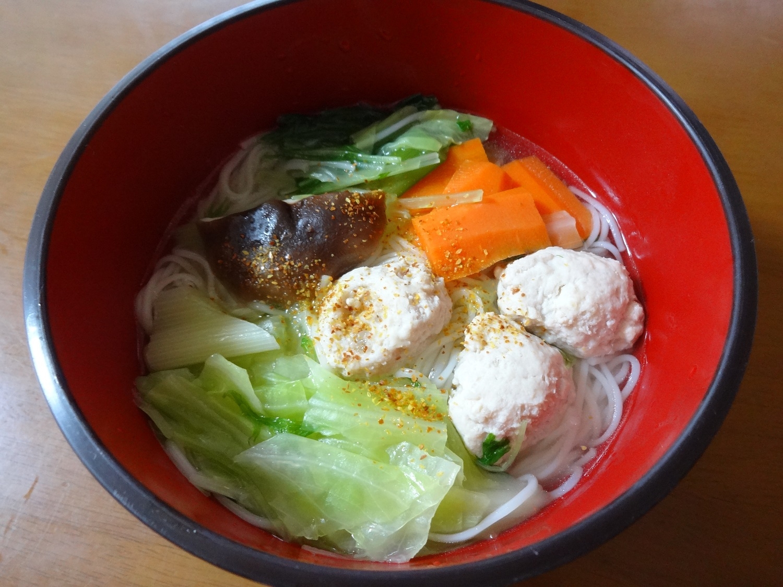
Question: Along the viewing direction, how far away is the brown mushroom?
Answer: ~16.8 centimeters

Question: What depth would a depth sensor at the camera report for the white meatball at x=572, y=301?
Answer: ~15.9 centimeters

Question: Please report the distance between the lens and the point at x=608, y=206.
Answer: ~18.8 centimeters

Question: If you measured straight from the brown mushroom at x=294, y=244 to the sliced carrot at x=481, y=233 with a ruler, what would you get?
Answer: ~5.0 centimeters

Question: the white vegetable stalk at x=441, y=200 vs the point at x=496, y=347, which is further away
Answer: the white vegetable stalk at x=441, y=200

